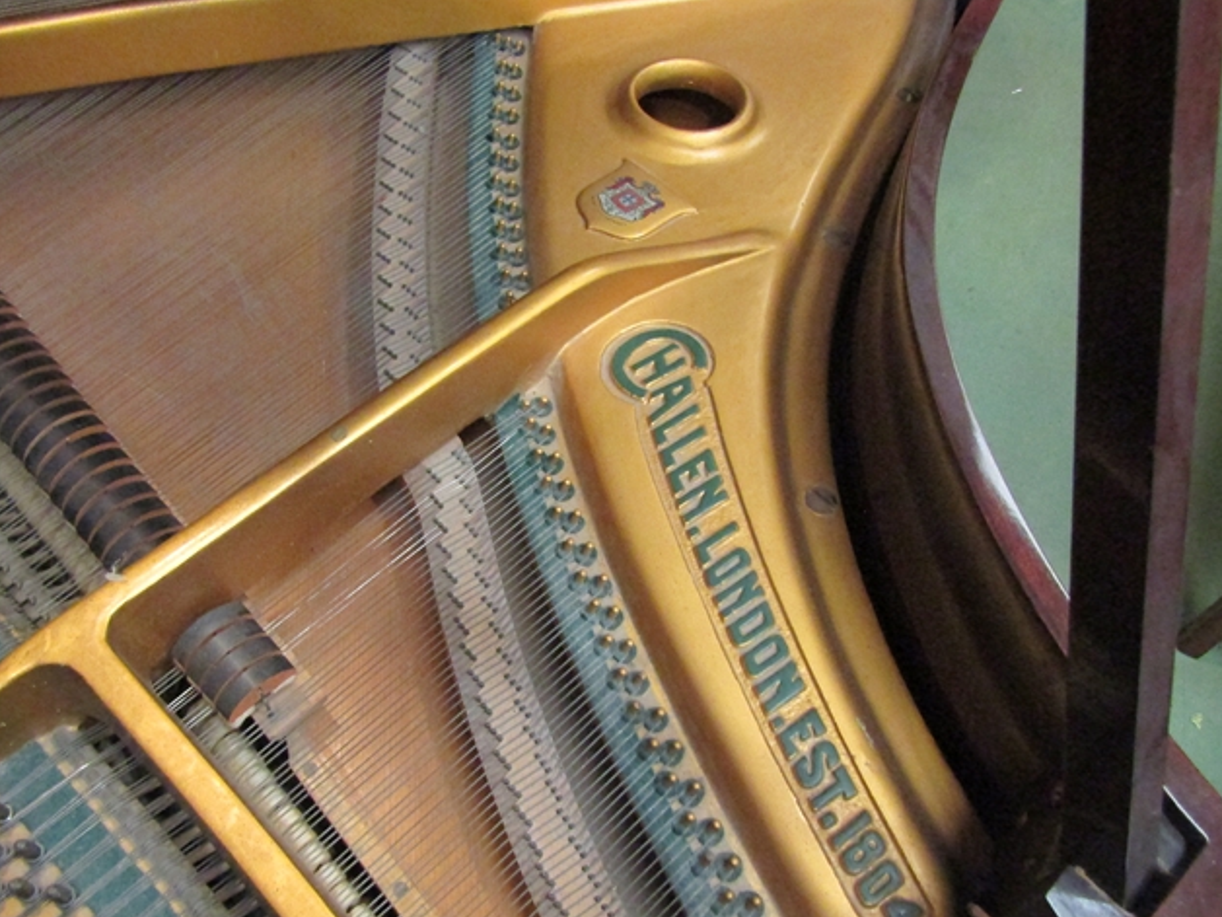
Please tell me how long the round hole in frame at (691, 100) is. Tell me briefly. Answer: 6.1 centimetres or so.
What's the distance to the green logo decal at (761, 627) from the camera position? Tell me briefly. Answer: About 71.4 centimetres.
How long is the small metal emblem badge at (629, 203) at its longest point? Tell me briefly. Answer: Roughly 5.3 centimetres.
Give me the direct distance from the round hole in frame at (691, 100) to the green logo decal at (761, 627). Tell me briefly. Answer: Approximately 31.0 centimetres.
